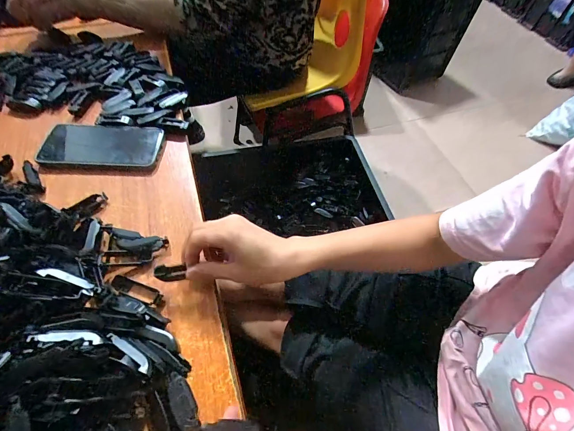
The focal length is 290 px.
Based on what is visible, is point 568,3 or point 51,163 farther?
point 568,3

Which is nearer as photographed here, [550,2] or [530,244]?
[530,244]

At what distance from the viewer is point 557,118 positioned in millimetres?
1334

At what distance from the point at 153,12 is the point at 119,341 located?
634mm

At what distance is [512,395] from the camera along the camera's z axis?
9.57 inches

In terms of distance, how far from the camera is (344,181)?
0.845 metres

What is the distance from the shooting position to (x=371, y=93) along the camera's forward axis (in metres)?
1.440

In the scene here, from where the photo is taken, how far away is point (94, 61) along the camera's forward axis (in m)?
0.524

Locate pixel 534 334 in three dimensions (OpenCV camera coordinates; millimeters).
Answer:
(198, 95, 235)

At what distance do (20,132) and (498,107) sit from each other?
1815 millimetres

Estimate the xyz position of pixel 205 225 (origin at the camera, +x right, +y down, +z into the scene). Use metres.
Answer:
(-0.083, 0.011, 0.298)

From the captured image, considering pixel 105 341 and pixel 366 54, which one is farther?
pixel 366 54

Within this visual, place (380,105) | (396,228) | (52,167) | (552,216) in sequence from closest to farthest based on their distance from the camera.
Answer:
(552,216) < (396,228) < (52,167) < (380,105)

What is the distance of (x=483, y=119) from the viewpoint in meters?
1.417

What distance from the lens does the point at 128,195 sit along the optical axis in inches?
15.30

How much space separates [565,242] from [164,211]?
411mm

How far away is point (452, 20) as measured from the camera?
1.435m

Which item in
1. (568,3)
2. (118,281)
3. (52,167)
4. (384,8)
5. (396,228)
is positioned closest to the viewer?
(118,281)

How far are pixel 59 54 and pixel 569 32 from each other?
280.5 centimetres

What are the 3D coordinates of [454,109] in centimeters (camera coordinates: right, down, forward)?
(82.4, -51.8, 145.0)

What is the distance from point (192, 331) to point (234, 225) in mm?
118

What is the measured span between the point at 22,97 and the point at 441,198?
4.488 feet

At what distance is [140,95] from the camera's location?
48.0 centimetres
